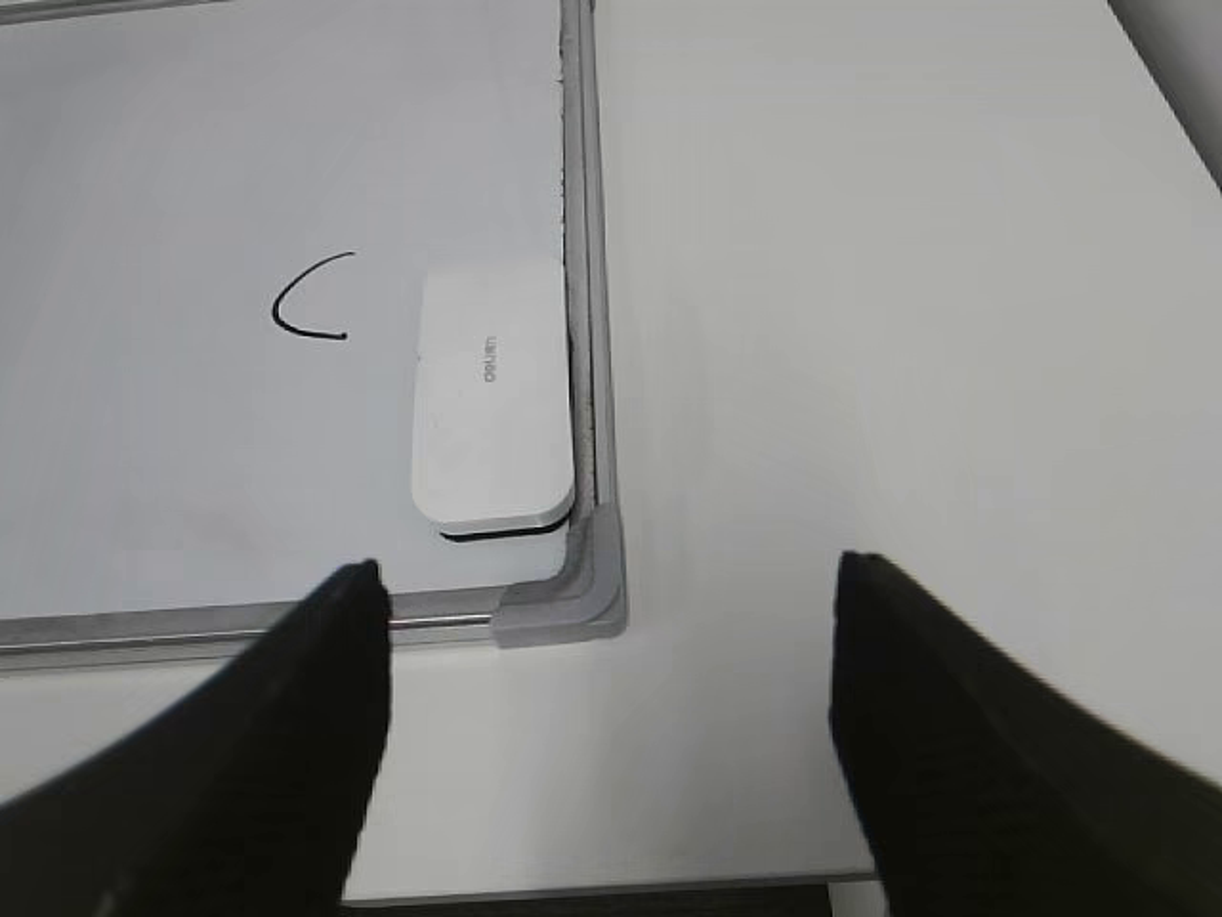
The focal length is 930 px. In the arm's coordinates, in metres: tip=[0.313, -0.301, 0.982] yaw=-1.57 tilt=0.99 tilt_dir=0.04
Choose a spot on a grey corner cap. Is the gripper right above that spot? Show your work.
Grey corner cap: at (575, 598)
Spot straight below the gripper: (637, 860)
Offset right in the picture ≈ -0.019 m
Offset up in the picture ≈ 0.084 m
Picture right, in the arm's axes = (cos(yaw), sin(yaw)) = (cos(-1.57), sin(-1.57)) = (0.001, -1.000)
Picture up, in the arm's axes = (-sin(yaw), cos(yaw)) = (1.000, 0.001)
Move = offset right × picture right + offset up × picture up = -0.019 × (0.001, -1.000) + 0.084 × (1.000, 0.001) = (0.084, 0.019) m
Goal = tip + move = (0.313, -0.301) + (0.084, 0.019) = (0.397, -0.282) m
Distance to move = √(0.084² + 0.019²) = 0.086 m
Lined up (within 0.02 m)? 0.086 ≥ 0.02, so no
